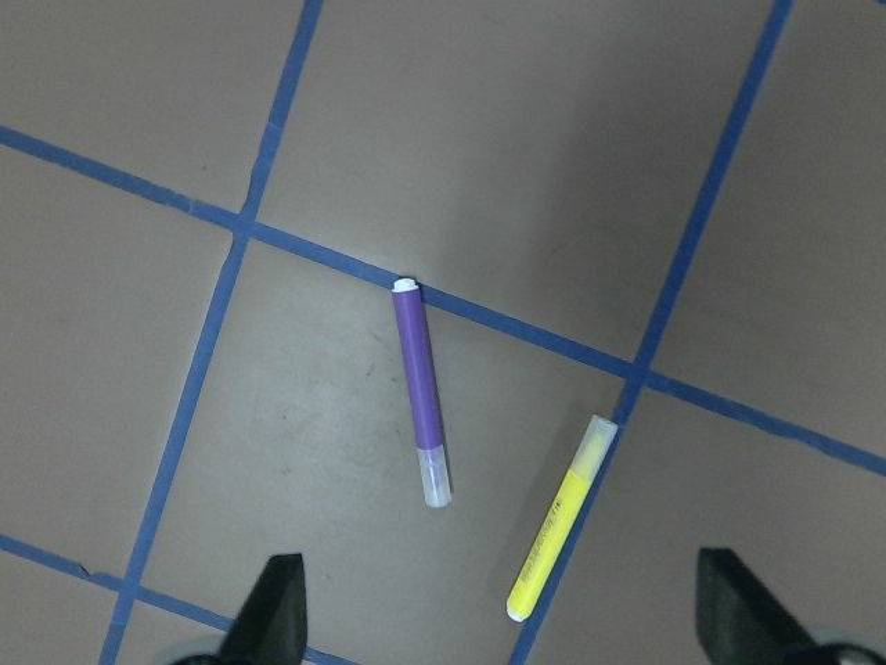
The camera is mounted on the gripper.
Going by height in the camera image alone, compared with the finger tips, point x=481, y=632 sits lower.
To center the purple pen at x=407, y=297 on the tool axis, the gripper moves 4 centimeters left and 6 centimeters up.
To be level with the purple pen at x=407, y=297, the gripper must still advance 21 centimeters.
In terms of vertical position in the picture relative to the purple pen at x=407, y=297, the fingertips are further down.
